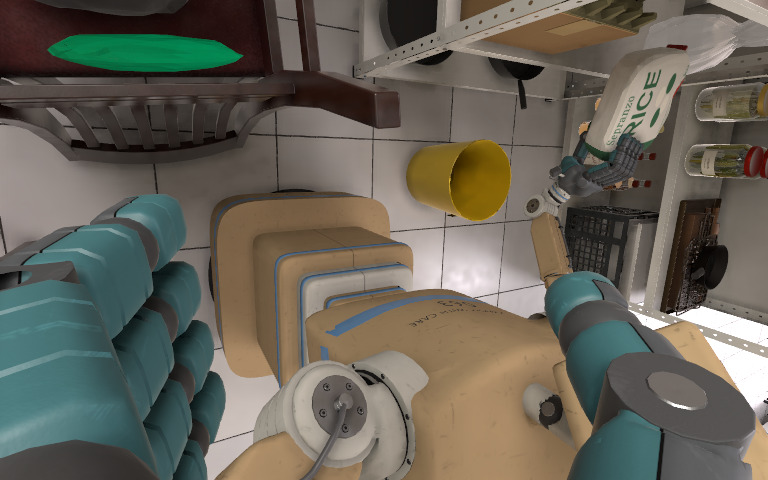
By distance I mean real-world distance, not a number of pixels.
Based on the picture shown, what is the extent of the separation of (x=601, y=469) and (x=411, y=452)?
0.357 meters

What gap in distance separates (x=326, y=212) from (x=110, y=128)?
0.526 meters

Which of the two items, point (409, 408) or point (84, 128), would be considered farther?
point (84, 128)

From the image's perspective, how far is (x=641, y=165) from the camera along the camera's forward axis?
1840 mm

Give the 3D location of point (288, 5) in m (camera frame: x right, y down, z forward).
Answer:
(-0.276, -0.678, 1.147)

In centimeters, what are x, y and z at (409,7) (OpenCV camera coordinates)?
(8.0, -73.1, 124.7)

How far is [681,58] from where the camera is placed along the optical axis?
3.005 feet

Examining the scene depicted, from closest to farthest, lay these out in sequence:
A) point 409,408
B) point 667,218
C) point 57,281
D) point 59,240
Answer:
point 57,281
point 59,240
point 409,408
point 667,218

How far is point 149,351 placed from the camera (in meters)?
0.117

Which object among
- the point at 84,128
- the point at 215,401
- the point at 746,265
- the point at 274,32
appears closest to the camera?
the point at 215,401

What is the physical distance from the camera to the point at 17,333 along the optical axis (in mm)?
62

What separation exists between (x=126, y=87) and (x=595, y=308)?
0.534 meters

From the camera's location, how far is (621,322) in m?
0.130

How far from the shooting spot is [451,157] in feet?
4.009

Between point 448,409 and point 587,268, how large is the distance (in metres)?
1.593

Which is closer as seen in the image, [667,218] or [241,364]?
[241,364]

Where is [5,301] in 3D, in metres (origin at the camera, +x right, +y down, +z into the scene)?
(-0.068, 0.011, 0.072)

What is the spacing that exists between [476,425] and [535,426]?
0.089 meters

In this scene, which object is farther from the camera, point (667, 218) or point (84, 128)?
point (667, 218)

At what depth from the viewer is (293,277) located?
821mm

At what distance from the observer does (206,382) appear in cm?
17.7

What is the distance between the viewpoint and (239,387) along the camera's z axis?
4.297ft

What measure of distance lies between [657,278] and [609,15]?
1085mm
